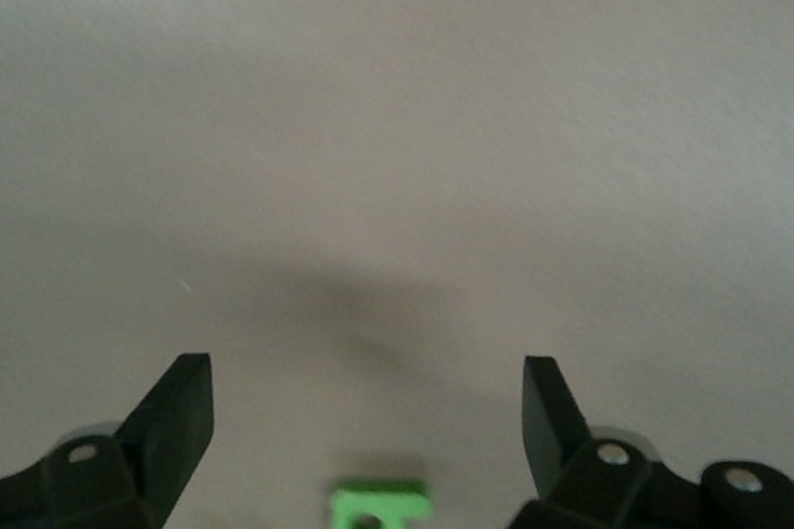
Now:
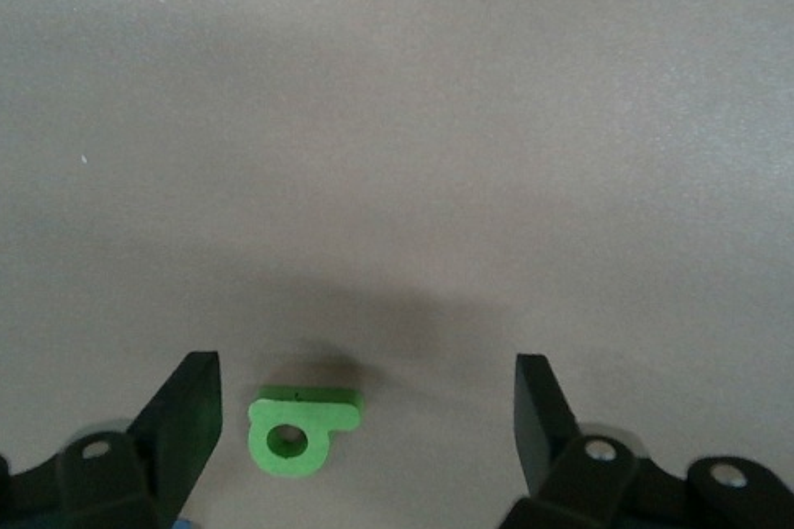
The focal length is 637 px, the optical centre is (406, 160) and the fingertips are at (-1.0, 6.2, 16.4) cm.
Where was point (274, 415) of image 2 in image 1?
[351, 504]
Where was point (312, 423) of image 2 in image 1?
[386, 512]
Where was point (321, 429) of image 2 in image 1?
[396, 517]
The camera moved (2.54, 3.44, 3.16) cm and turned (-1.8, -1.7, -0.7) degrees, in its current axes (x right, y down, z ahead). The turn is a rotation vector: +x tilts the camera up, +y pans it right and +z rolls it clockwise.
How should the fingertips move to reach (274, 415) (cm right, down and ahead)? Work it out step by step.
In image 1: (351, 504)
Lens distortion: small
With the camera's turn undone = (351, 504) rotated by (1.8, 1.7, 0.7) degrees = (367, 477)
Shift in x = 367 - 274 = 93 px
Pixels from centre = 367 - 406 = -39 px
Depth = (focal length * move right - pixels from centre * move ahead) / shift = (637 * 2.54 - (-39) * 3.16) / 93 = (1617.98 - (-123.24)) / 93 = 1741.22 / 93 = 18.7 cm
Right of the camera = (x - centre x) * depth / focal length = (274 - 406) * 18.7 / 637 = -3.9 cm
Down from the camera = (y - centre y) * depth / focal length = (415 - 160) * 18.7 / 637 = 7.5 cm
Offset = (right, down, depth) - fingertips = (-3.9, 7.5, 18.7) - (-1.0, 6.2, 16.4) = (-2.9, 1.3, 2.3) cm
Would closing now pinch that exact spot? no
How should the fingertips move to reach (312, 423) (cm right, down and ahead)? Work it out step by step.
In image 1: (386, 512)
Lens distortion: small
With the camera's turn undone = (386, 512) rotated by (1.8, 1.7, 0.7) degrees = (401, 486)
Shift in x = 401 - 312 = 89 px
Pixels from centre = 401 - 406 = -5 px
Depth = (focal length * move right - pixels from centre * move ahead) / shift = (637 * 2.54 - (-5) * 3.16) / 89 = (1617.98 - (-15.8)) / 89 = 1633.78 / 89 = 18.4 cm
Right of the camera = (x - centre x) * depth / focal length = (312 - 406) * 18.4 / 637 = -2.7 cm
Down from the camera = (y - centre y) * depth / focal length = (423 - 160) * 18.4 / 637 = 7.6 cm
Offset = (right, down, depth) - fingertips = (-2.7, 7.6, 18.4) - (-1.0, 6.2, 16.4) = (-1.7, 1.4, 2.0) cm
Would closing now pinch that exact spot? no
